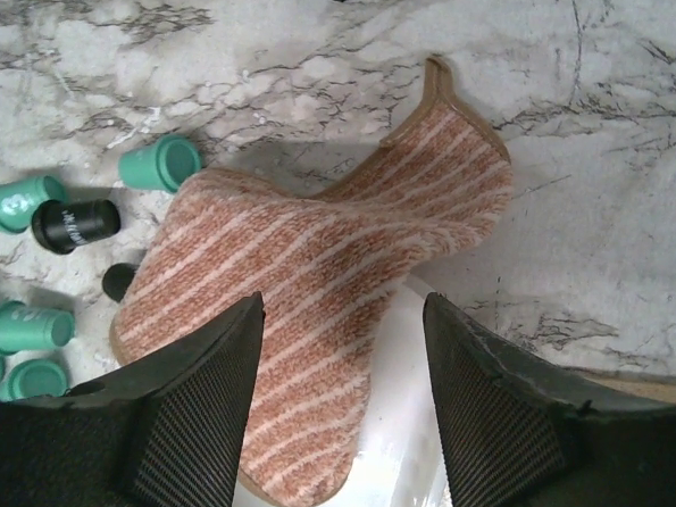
The camera's distance to pixel x=174, y=50 comes out to 30.0 cm.
In camera coordinates, the striped cloth seen at x=325, y=251 has a depth of 19.2 cm.
Of pixel x=645, y=447 and pixel x=324, y=164, nearest the camera position is pixel x=645, y=447.
Pixel x=292, y=165 has a depth from the camera of 27.5 cm.
The estimated depth of pixel x=417, y=483 from the camera is 24.8 cm.
The distance from the striped cloth seen at x=325, y=251 to pixel x=292, y=165 is 10.2 cm.
From where the picture was taken, pixel x=56, y=330 is about 28.9 cm away.
